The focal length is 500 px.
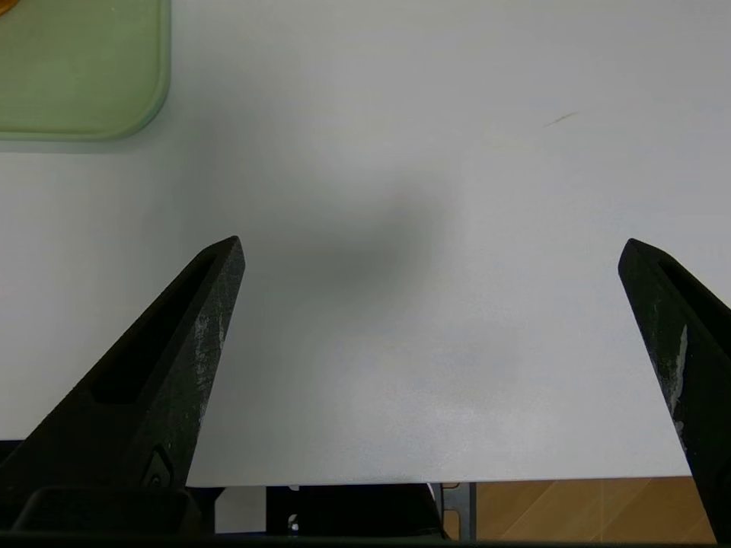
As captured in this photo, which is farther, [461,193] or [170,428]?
[461,193]

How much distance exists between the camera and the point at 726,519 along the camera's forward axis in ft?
0.245

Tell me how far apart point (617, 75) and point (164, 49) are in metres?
0.232

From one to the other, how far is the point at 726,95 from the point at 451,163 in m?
0.156

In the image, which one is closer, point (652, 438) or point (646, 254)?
point (646, 254)

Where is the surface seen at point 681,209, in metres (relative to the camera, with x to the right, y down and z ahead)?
(0.168, -0.034, 0.255)

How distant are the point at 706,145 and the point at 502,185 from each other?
0.114 meters

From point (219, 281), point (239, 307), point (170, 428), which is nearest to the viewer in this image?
point (170, 428)

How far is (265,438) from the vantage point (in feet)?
0.819

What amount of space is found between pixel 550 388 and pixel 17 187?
0.285 meters

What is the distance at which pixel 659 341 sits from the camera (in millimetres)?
97

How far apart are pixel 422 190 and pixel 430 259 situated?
0.117 feet

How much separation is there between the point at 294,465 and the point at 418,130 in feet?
0.595

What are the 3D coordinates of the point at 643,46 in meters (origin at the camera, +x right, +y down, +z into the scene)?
(0.148, -0.121, 0.255)

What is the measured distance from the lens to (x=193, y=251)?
249mm

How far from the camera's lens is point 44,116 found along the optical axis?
245 mm

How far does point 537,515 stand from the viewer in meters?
1.051

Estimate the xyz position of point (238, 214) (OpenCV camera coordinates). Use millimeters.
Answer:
(-63, -30, 250)

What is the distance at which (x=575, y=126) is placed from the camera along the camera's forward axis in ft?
0.832

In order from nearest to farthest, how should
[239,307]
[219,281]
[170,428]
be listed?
1. [170,428]
2. [219,281]
3. [239,307]

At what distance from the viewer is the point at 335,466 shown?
9.86 inches

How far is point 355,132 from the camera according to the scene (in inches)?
9.89
